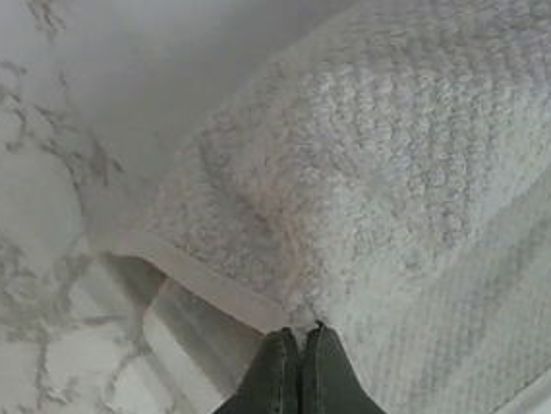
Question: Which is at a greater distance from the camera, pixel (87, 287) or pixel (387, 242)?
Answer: pixel (87, 287)

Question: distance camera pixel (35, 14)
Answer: ~20.4 cm

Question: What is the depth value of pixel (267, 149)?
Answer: ~16.6 cm

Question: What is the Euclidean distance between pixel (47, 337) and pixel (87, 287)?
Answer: ~1.8 cm

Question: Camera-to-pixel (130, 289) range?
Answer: ~22.6 cm

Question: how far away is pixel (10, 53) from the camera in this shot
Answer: ~20.3 cm

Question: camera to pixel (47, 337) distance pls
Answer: ~21.7 cm

